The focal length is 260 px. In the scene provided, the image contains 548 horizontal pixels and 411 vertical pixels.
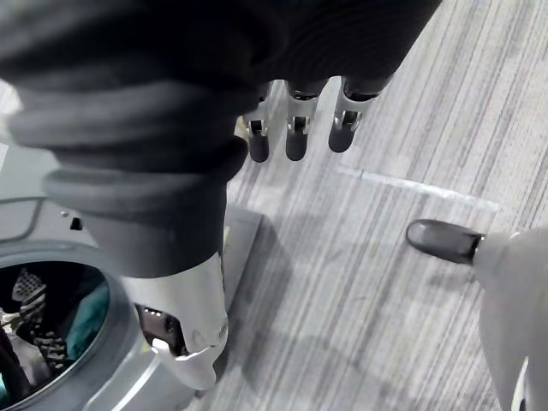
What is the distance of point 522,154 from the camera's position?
1.480 feet

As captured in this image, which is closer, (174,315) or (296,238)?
(174,315)

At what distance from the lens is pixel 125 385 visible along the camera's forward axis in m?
0.478

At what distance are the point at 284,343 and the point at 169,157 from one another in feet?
2.043

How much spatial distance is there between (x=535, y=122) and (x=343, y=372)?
1.931 ft

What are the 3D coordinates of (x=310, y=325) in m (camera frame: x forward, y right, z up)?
(0.568, 0.095, -0.241)

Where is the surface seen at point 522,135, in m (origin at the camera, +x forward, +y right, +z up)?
(0.454, 0.458, 0.145)

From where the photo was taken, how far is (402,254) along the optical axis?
1.669 ft

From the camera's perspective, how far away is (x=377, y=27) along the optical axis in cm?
6.2

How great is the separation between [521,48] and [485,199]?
0.296 meters

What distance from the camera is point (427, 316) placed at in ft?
1.566

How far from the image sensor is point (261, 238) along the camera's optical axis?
2.144 feet

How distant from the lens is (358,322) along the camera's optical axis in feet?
1.725

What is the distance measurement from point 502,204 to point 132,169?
60.2 cm

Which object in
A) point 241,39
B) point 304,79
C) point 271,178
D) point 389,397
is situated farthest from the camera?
point 271,178

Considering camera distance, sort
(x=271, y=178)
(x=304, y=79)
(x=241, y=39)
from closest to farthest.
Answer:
(x=241, y=39) → (x=304, y=79) → (x=271, y=178)

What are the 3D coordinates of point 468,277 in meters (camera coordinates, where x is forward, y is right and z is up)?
(0.459, 0.360, -0.110)

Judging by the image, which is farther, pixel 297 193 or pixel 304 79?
pixel 297 193

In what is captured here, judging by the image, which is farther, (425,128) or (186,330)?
(425,128)

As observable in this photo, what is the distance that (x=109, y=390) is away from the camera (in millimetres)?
459

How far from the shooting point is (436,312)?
1.551 feet

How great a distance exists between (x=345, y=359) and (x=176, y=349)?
0.558 metres

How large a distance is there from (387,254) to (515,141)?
301mm
